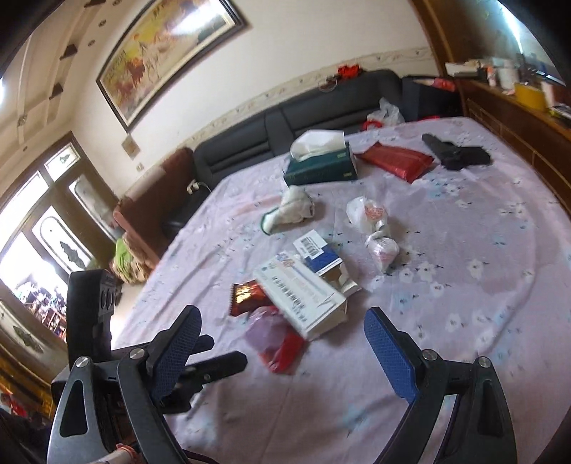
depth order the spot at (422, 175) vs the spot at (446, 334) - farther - The spot at (422, 175).
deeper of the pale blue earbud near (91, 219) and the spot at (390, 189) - No pale blue earbud visible.
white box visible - Yep.
